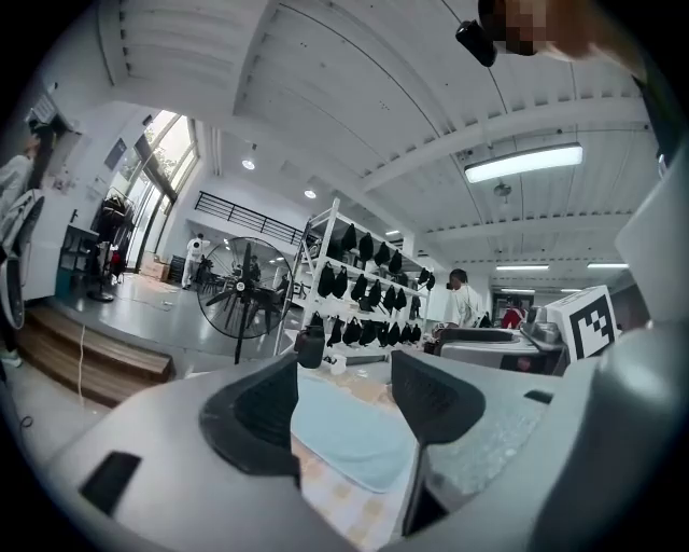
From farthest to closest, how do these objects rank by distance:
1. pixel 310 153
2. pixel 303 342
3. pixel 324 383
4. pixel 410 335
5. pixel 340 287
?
pixel 410 335 > pixel 310 153 > pixel 340 287 > pixel 303 342 > pixel 324 383

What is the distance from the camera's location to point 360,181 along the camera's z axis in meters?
2.227

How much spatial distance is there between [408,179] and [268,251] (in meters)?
2.043

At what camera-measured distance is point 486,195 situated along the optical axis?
69.58 inches

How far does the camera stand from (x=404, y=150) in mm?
1583

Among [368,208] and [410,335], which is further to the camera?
[368,208]

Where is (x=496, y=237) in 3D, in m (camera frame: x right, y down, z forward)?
(3.035, -0.713, 2.557)

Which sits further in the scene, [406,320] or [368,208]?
[368,208]

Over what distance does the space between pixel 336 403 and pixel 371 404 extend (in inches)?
5.79

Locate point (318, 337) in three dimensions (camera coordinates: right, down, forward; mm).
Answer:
(-150, 344, 820)

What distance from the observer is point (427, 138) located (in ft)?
4.376

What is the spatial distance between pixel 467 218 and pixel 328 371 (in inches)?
123.77

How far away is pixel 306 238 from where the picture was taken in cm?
184.3

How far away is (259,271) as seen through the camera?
1213 millimetres

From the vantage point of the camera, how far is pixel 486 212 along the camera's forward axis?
2.094 metres

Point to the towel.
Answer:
(349, 435)

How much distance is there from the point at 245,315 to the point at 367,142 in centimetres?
219.2

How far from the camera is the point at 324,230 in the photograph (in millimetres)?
1809
